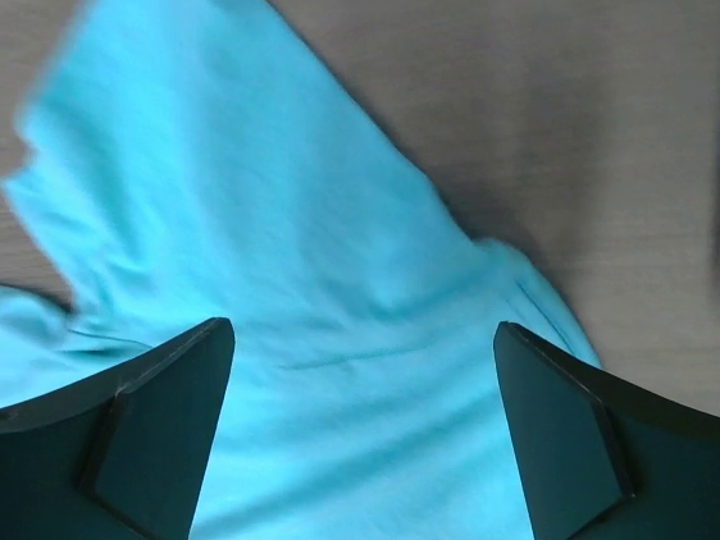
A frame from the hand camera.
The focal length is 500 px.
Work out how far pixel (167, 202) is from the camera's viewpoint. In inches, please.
8.0
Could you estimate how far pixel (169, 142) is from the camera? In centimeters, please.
19.3
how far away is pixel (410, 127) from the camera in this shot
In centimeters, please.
16.6
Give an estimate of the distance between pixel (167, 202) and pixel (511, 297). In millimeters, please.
139
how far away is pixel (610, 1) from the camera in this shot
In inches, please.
5.3
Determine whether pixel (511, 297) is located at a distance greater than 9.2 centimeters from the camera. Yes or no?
Yes
